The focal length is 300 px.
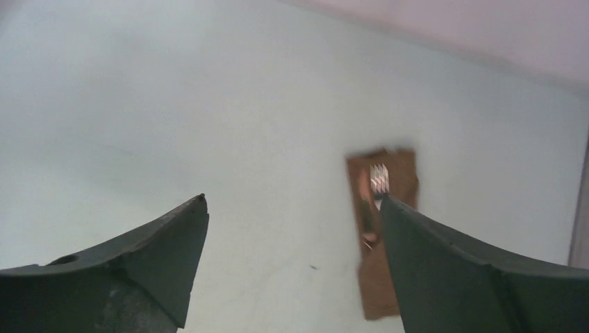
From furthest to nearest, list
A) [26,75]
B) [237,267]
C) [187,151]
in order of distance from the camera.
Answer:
1. [26,75]
2. [187,151]
3. [237,267]

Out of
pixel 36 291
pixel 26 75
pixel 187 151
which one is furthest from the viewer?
pixel 26 75

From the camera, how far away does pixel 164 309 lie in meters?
0.099

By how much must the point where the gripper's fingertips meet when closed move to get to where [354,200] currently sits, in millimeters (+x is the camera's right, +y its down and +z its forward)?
(97, 40, 350)

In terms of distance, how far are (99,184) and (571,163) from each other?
2.687ft

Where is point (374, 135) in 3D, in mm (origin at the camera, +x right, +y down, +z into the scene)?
(137, -55, 534)

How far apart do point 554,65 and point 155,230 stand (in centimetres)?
67.2

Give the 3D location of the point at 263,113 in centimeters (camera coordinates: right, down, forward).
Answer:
(-6.2, -9.8, 55.1)

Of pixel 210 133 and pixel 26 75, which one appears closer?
pixel 210 133

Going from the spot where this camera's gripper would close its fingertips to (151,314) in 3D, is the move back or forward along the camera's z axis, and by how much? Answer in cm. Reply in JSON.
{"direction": "back", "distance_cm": 6.0}

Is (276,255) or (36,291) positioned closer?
(36,291)

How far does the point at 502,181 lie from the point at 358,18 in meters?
0.397

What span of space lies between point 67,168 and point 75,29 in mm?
308

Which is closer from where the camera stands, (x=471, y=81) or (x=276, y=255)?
(x=276, y=255)

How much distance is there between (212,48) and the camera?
59.6cm

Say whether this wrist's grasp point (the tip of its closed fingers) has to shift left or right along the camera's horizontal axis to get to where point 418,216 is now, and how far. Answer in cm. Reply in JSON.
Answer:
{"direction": "right", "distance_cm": 4.8}

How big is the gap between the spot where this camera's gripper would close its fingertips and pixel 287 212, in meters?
0.355

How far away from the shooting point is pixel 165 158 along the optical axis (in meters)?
0.531

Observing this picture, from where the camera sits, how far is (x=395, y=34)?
1.902 feet

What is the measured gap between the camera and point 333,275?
468mm

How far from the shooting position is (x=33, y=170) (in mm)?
531

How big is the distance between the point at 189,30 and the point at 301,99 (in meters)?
0.282

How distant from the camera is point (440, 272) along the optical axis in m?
0.087

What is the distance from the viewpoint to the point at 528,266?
67mm

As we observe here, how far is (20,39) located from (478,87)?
920 millimetres

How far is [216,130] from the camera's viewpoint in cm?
54.4

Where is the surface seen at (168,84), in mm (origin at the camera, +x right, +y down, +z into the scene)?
(-248, -157, 574)
